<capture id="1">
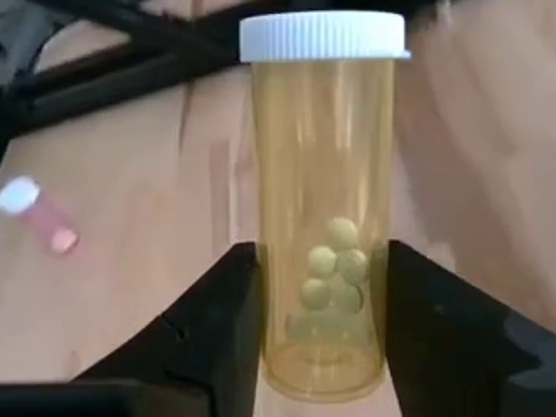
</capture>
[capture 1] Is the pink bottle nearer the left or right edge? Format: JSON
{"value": "left"}
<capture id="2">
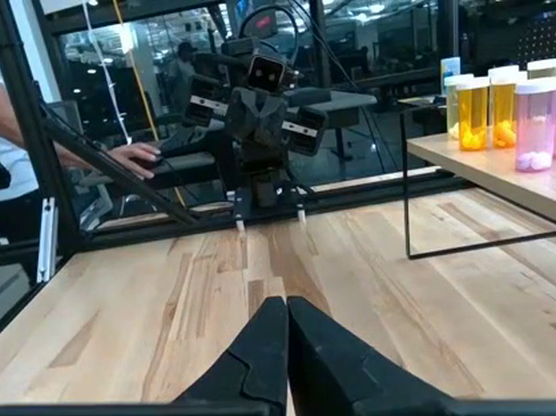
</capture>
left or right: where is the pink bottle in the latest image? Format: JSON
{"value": "right"}
